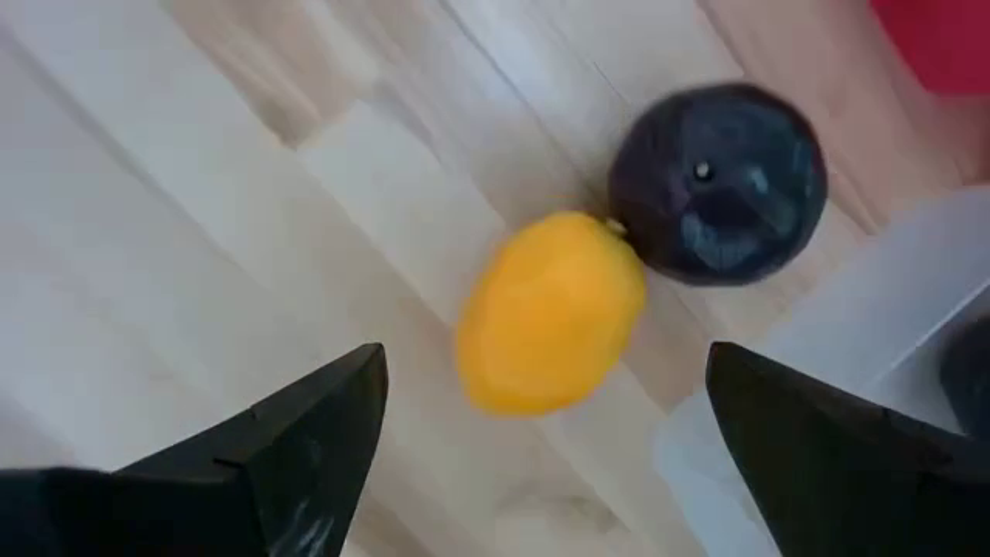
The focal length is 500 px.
If a spotlight sweeping sideways lit the dark purple ball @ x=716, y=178 first and then the yellow lemon, which way was it moving, left or right? Format: JSON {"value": "left"}
To find the yellow lemon in the image after spotting the dark purple ball, should I look left or right? Format: JSON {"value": "left"}
Compared with the dark purple ball, does the yellow lemon have more room between it and the photo's bottom edge? Format: JSON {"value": "no"}
